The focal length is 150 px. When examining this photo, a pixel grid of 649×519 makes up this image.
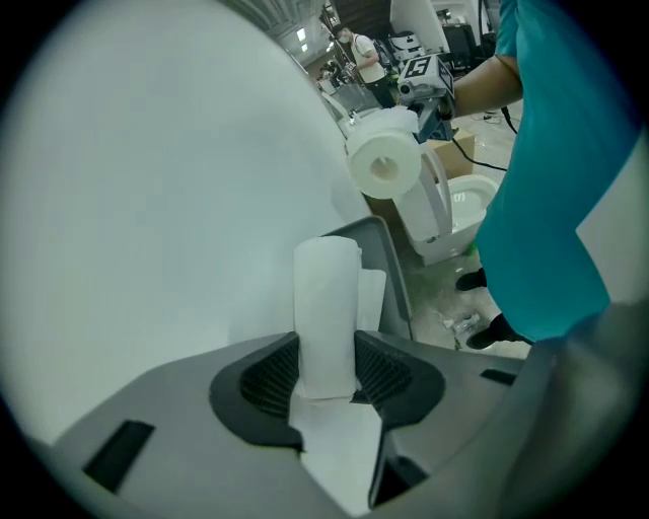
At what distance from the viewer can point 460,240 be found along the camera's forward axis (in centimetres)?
76.8

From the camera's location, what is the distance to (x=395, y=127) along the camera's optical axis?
0.528ft

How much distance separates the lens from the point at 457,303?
87.7 cm

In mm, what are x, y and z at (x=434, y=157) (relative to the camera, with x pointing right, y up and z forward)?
(335, 312, 364)

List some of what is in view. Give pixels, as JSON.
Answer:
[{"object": "old roll", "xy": [328, 310]}, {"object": "holder", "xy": [394, 276]}]

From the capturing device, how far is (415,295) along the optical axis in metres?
1.044

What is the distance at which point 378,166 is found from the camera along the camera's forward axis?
0.645ft

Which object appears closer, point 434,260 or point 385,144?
point 385,144

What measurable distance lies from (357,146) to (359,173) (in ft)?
0.130

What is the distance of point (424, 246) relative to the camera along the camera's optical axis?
759 millimetres

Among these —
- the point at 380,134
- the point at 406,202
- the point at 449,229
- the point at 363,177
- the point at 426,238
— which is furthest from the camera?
the point at 406,202

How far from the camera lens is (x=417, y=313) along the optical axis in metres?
0.989

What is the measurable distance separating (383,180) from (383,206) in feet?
3.014

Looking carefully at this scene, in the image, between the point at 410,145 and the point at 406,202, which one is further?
the point at 406,202

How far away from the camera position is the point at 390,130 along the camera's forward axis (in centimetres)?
15.7

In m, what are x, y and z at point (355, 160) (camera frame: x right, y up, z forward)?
(0.040, 0.135, 0.189)

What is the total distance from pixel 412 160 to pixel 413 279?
3.667ft

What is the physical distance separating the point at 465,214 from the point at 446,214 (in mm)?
345
